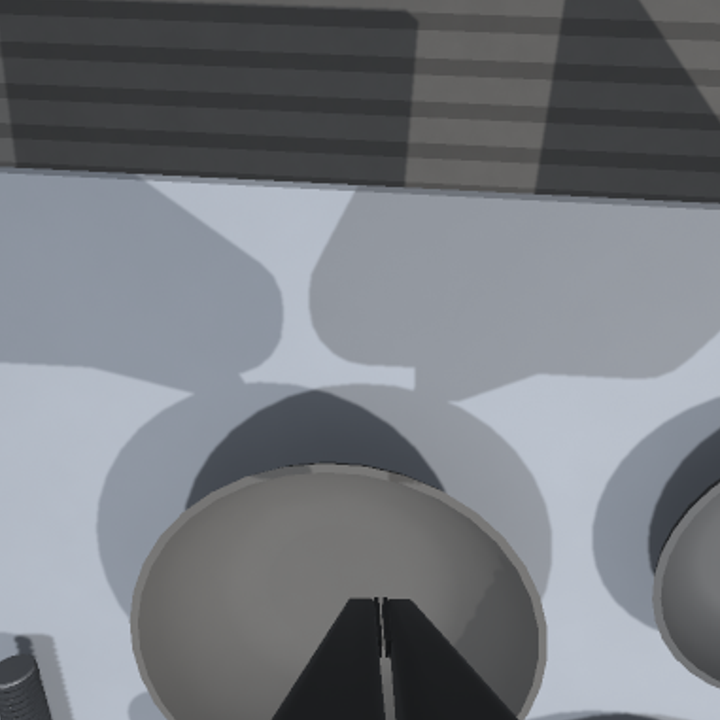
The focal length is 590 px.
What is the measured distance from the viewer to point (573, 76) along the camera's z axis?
2.618ft

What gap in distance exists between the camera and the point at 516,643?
210 mm

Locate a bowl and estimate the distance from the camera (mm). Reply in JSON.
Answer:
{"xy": [293, 577], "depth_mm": 238}

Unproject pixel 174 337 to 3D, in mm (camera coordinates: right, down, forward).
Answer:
(-69, -8, 218)

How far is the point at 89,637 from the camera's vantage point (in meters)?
0.254

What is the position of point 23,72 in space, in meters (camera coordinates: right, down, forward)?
(-0.450, -0.380, 0.815)

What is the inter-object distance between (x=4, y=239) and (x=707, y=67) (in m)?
0.862

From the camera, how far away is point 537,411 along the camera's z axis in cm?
22.0

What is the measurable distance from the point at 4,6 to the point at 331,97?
0.436 metres

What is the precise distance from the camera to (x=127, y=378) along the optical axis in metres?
0.223

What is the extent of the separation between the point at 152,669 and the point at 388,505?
0.358 ft

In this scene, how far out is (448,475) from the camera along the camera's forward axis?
0.228 meters

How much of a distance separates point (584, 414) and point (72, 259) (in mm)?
194

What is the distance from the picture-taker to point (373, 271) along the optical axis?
210 mm

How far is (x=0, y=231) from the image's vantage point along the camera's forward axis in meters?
0.211
